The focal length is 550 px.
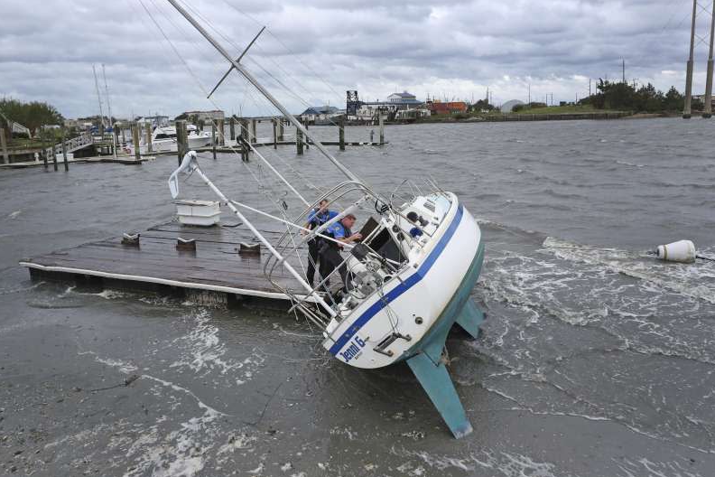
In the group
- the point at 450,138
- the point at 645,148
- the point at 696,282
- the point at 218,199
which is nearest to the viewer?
the point at 696,282

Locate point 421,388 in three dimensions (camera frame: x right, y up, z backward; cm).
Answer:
(80, -190, -701)

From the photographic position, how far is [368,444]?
19.3 feet

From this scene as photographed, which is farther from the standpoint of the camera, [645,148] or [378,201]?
[645,148]

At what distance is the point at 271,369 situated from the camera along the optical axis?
298 inches

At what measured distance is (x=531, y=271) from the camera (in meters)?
11.7

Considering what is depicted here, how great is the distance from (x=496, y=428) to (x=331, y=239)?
279cm

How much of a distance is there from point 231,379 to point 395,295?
111 inches

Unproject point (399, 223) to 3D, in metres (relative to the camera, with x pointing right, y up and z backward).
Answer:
(0.51, 0.18, -6.77)

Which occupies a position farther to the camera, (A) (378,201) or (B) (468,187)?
(B) (468,187)

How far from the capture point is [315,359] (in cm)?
786

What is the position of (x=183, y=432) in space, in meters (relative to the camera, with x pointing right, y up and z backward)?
(-1.95, -2.17, -6.22)

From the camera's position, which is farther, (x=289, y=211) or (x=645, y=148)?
(x=645, y=148)

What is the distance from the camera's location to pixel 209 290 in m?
9.54

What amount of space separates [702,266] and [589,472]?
8.20m

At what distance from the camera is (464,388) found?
23.1ft

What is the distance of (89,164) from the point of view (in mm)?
39472

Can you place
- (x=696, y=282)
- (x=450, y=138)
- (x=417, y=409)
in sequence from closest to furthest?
(x=417, y=409), (x=696, y=282), (x=450, y=138)

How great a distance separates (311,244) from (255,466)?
3.37 m

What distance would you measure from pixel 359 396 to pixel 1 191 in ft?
87.4

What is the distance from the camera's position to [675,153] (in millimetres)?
37720

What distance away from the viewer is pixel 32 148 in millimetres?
42108

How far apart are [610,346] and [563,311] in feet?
4.59
